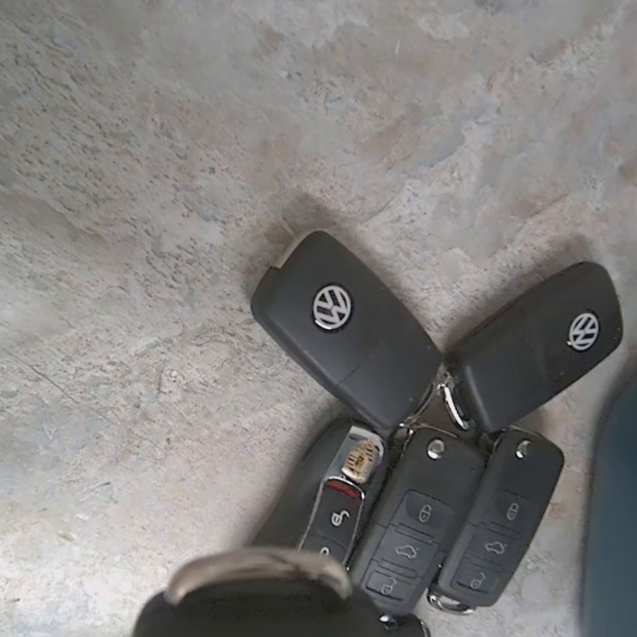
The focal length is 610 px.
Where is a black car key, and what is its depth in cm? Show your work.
Position in the image: (339, 323)
Opposite edges: (281, 263), (420, 402)
Span in the image = sqrt((420 - 281)**2 + (402 - 263)**2) = 197 px
True span ~ 6.1 cm
Distance = focal length * true span / span in the image = 610 * 6.1 / 197 = 18.9 cm
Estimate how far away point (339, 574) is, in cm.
8.0
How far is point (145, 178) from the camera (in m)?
0.171
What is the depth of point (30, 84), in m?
0.157
